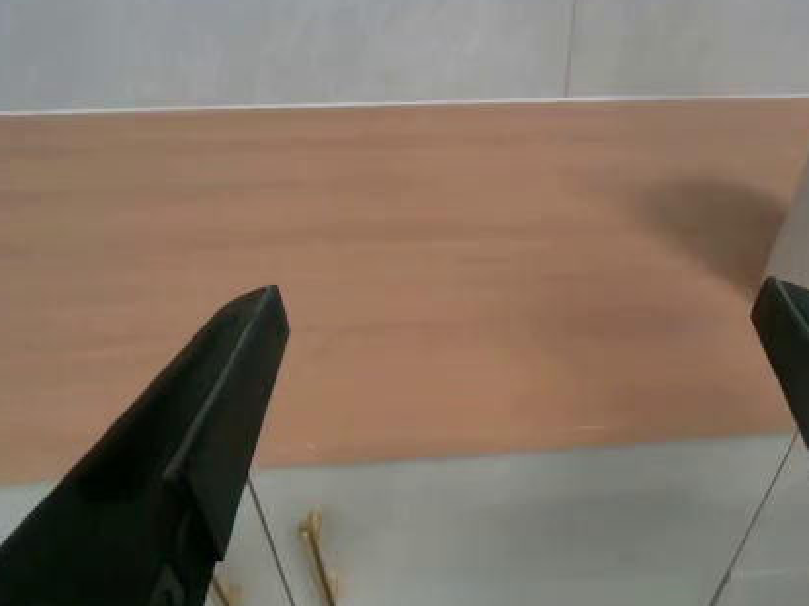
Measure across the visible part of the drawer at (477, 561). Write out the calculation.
True size ≈ 39.3 cm
Edge pixels: (286, 575), (737, 544)
Apparent size = √((737 - 286)² + (575 - 544)²) = 452 px
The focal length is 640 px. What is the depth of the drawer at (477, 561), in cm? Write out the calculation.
Depth = focal length × true size / apparent size = 640 × 39.3 / 452 = 55.6 cm
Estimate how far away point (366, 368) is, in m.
0.455
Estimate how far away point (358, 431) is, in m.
0.410
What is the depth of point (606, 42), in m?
0.837
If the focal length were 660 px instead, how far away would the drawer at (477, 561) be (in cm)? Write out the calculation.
Depth = focal length × true size / apparent size = 660 × 39.3 / 452 = 57.4 cm
